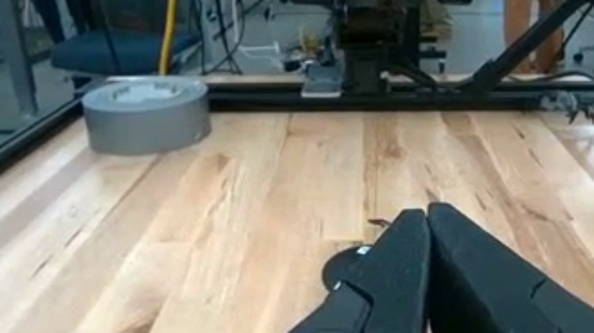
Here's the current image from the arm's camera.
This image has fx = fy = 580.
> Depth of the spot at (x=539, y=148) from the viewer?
63.1 cm.
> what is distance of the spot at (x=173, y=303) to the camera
43.4 cm.
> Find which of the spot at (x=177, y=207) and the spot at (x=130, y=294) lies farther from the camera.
The spot at (x=177, y=207).
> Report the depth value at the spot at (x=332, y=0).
58.9 cm.
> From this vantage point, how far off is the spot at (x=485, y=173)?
58.3 cm.
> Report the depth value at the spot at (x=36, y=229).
53.8 cm.
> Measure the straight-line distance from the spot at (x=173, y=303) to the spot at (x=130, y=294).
3.5 cm.
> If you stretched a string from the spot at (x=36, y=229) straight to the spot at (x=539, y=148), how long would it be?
50.8 cm.
